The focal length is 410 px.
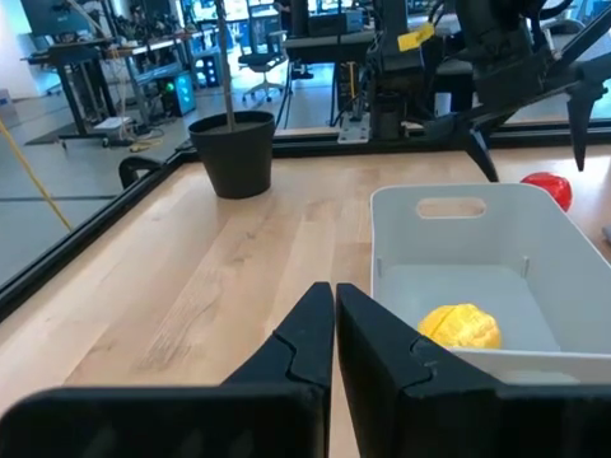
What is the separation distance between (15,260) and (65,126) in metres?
2.733

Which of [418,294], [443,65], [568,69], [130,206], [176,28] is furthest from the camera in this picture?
[176,28]

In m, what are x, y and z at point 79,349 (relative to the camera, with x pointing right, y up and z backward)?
(-0.186, -0.099, -0.333)

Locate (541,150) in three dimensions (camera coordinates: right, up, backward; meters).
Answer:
(0.347, 0.115, -0.609)

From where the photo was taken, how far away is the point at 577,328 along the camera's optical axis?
0.259m

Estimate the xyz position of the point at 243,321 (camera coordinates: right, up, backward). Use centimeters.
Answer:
(-5.2, -7.7, -34.5)

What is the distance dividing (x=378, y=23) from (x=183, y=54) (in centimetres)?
474.6

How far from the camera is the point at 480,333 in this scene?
0.255 metres

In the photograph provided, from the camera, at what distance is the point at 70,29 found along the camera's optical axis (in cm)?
354.2

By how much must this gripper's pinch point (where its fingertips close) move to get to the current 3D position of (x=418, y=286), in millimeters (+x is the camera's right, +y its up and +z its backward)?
(89, -30, -249)

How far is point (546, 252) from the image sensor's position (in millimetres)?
317

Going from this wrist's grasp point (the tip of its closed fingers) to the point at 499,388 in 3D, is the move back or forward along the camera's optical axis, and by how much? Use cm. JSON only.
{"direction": "back", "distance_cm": 7.4}

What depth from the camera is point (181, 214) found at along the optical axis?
0.545 meters

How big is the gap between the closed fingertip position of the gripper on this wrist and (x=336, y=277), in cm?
27.7

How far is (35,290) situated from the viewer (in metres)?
0.414

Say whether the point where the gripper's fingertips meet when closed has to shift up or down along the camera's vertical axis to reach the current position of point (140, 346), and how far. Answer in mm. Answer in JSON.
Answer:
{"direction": "down", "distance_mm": 75}

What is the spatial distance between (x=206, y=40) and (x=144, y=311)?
5.269 metres

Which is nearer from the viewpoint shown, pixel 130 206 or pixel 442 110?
pixel 130 206

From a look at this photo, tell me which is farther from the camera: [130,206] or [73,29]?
[73,29]

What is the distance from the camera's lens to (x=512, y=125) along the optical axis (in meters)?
0.677

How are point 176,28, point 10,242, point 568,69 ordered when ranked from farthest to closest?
1. point 176,28
2. point 10,242
3. point 568,69

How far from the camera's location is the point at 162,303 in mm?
378

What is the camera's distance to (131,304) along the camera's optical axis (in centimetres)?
38.1

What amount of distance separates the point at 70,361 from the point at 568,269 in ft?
1.231

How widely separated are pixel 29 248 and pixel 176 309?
243.9 cm

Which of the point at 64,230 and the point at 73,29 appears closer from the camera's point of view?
the point at 64,230

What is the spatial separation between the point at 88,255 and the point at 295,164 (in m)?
0.332
